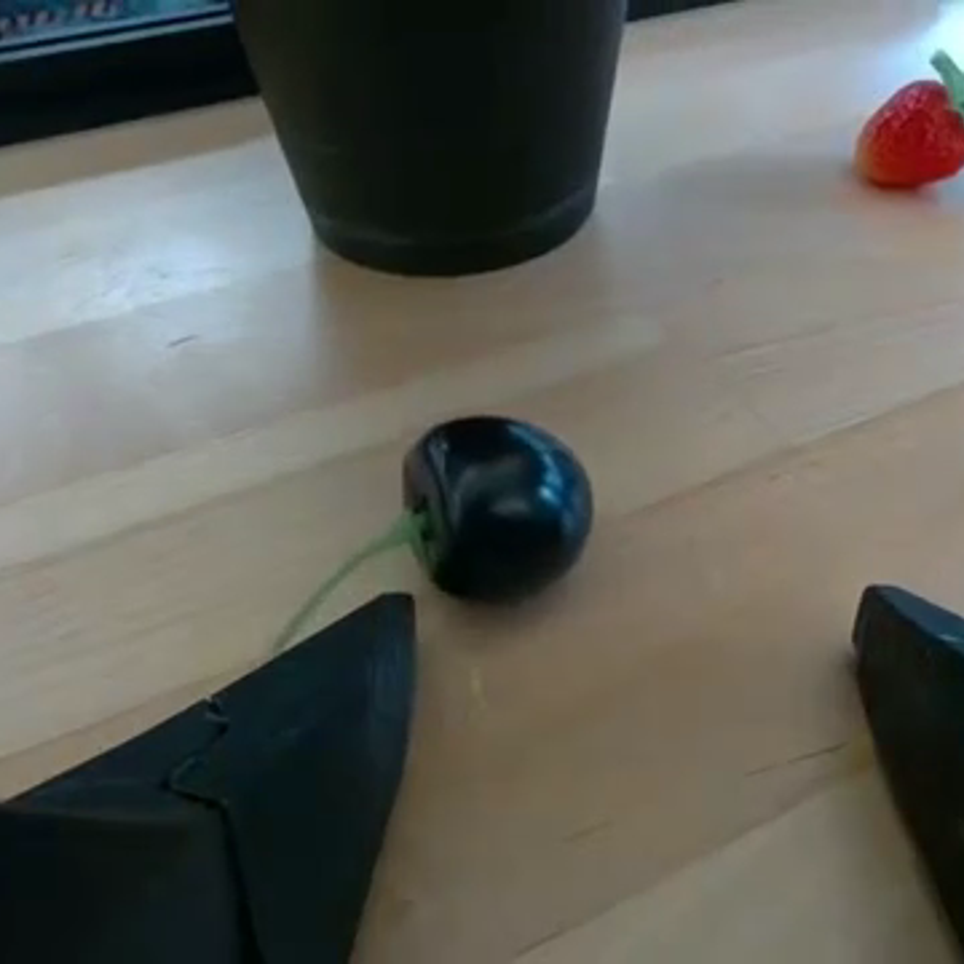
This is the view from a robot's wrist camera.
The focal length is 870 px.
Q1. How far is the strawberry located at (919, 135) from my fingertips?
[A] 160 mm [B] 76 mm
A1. [A]

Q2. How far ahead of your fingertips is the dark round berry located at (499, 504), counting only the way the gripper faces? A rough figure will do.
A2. 7 mm.

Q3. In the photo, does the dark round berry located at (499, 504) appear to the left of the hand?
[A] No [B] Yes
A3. [B]

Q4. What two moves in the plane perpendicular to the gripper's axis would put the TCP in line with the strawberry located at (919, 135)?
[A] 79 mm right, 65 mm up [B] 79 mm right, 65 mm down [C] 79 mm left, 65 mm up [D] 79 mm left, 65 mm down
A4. [A]

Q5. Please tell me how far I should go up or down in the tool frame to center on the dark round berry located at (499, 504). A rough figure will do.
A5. 16 mm up.

